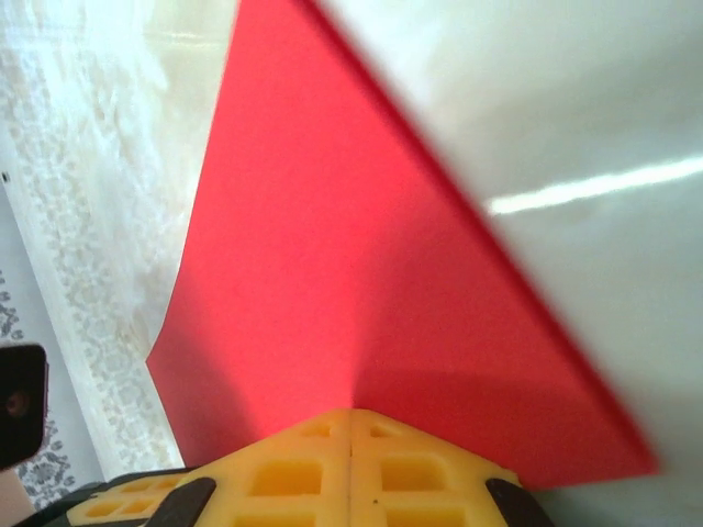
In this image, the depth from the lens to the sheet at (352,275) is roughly 0.082 m.
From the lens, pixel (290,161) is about 0.087 m away.
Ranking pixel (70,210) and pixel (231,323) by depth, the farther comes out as pixel (70,210).
